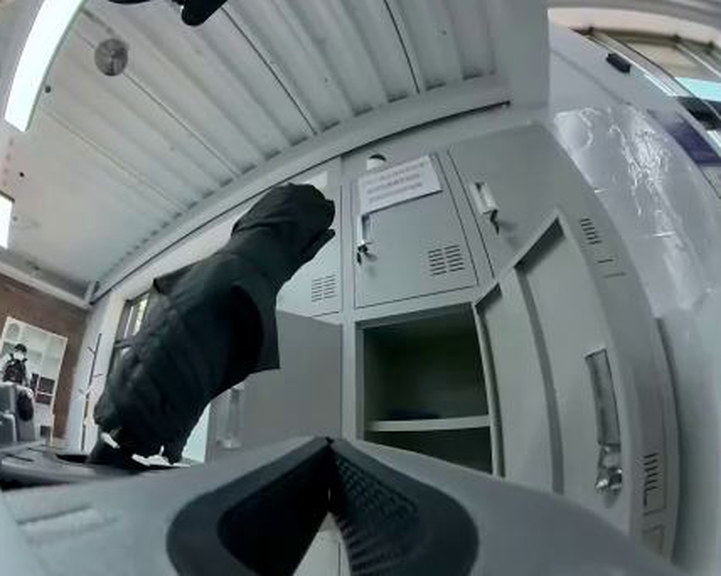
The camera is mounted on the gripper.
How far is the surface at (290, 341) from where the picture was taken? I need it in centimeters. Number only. 45.5
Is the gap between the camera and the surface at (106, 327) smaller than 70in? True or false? False.
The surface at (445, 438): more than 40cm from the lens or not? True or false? True.
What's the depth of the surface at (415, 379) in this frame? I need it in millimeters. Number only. 807
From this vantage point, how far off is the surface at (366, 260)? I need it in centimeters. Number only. 60.8
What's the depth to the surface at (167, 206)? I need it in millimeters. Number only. 2006
